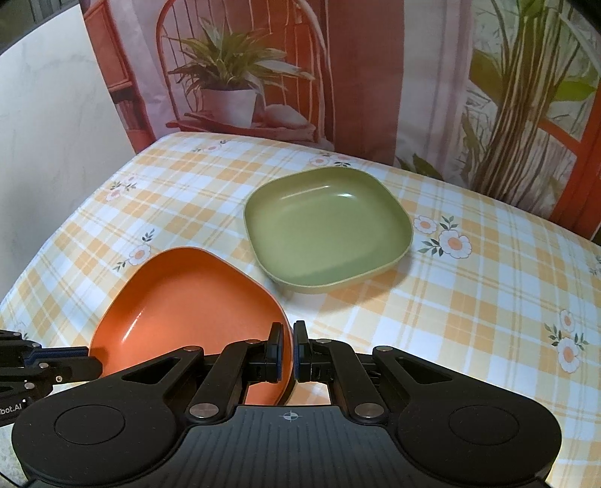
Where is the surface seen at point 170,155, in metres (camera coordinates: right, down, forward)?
(-0.208, -0.189, 0.443)

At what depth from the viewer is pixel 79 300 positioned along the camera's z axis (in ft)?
0.878

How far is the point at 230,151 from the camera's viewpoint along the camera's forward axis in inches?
16.46

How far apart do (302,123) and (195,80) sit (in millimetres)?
267

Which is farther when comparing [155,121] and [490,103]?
[155,121]

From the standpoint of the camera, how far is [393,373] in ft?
0.240

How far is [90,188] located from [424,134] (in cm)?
116.0

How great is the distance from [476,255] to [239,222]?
260 mm

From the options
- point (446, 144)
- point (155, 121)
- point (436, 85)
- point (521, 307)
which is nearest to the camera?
point (521, 307)

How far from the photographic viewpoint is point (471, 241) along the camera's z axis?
25.6cm

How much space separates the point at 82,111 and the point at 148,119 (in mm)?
378

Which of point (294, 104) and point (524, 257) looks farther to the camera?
point (294, 104)

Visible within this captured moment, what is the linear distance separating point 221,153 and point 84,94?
807 millimetres

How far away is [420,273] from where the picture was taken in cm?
24.2

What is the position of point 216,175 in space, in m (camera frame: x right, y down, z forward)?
(-0.100, -0.123, 0.376)

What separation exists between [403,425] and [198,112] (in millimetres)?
680

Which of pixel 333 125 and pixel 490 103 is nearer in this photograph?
pixel 490 103

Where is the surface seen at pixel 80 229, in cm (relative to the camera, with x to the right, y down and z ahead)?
(-32.7, -5.1, 35.3)

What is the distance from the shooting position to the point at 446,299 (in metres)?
0.220

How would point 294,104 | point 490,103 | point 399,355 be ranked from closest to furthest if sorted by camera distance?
point 399,355 → point 490,103 → point 294,104

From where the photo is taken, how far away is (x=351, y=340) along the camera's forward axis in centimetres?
21.2

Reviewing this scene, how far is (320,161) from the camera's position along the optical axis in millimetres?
373

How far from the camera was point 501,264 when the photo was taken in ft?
0.763
